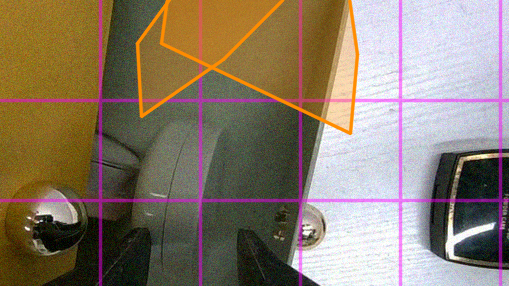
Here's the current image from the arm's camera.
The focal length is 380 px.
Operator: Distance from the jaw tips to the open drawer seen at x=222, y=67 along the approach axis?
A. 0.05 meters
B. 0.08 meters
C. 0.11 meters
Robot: C. 0.11 meters
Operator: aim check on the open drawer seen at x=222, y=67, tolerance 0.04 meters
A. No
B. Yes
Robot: B. Yes
